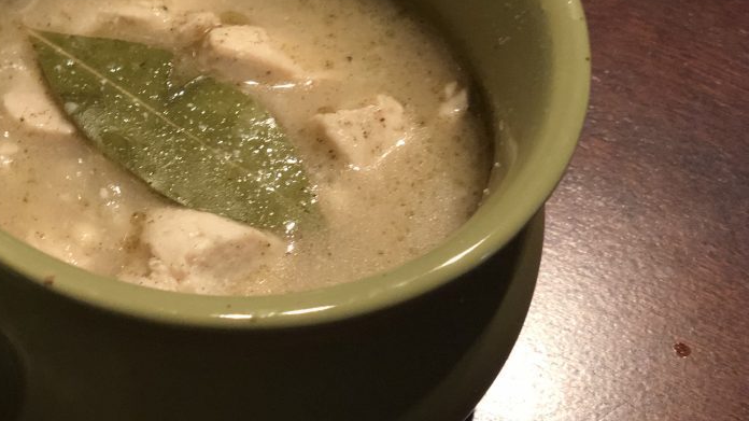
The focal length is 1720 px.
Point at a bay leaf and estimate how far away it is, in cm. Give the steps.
Location: (179, 130)
Endpoints: (30, 40), (313, 211)
Apparent size = √((313 - 30)² + (211 - 40)²) = 331 px
Real size ≈ 5.9 cm
Distance from the camera = focal length · real size / apparent size = 1720 · 5.9 / 331 = 30.7 cm
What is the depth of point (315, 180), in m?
0.304
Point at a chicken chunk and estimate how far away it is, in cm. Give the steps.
Location: (201, 250)
Endpoints: (149, 249), (276, 250)
Apparent size = √((276 - 149)² + (250 - 249)²) = 127 px
Real size ≈ 2.1 cm
Distance from the camera = focal length · real size / apparent size = 1720 · 2.1 / 127 = 28.4 cm
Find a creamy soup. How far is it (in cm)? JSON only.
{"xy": [238, 38], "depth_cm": 31.8}
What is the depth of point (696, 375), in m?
0.339
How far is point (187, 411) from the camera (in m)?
0.261
